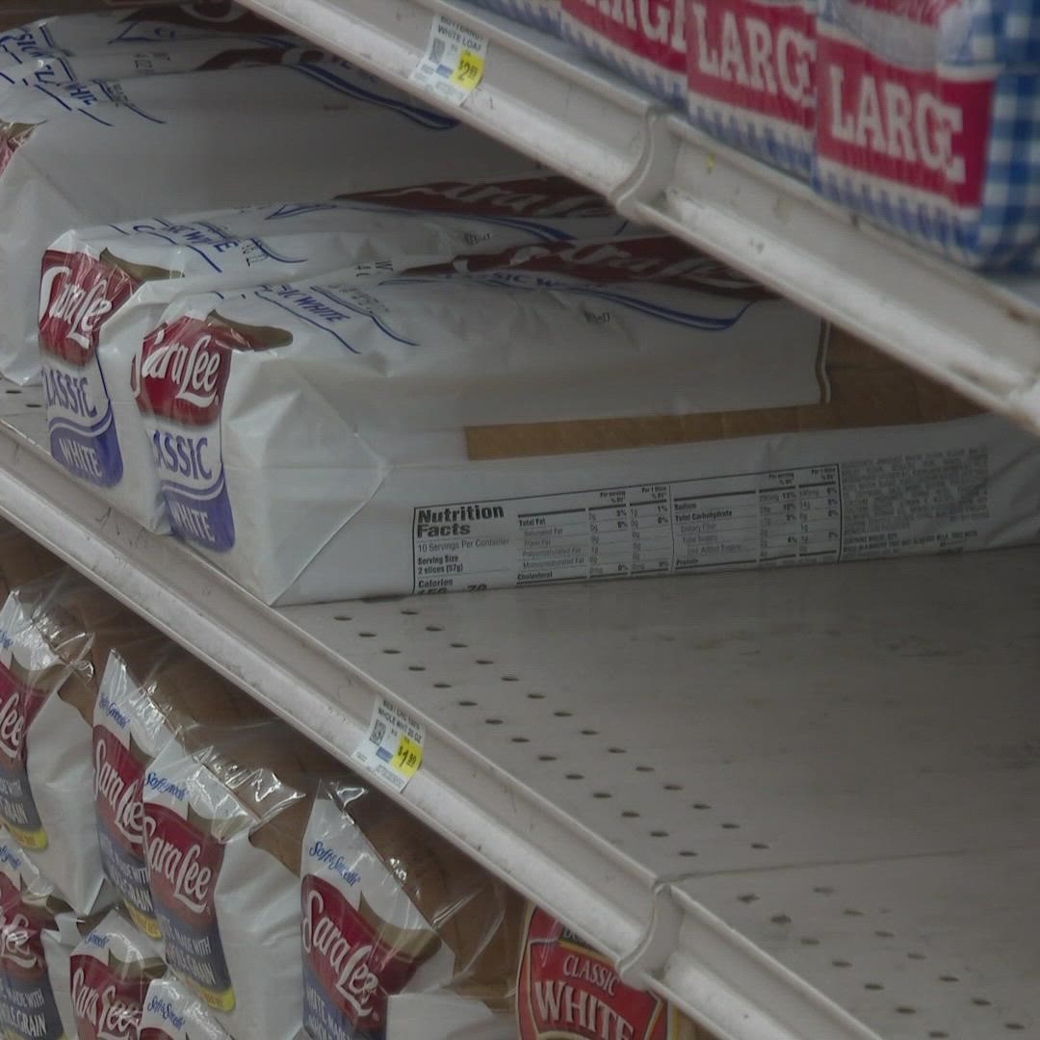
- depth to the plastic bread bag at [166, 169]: 1.450 m.
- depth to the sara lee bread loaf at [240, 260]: 1.322 m.
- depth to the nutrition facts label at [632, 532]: 1.281 m.
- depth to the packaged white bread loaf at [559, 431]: 1.268 m.
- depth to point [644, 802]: 1.129 m.
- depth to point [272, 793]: 1.342 m.
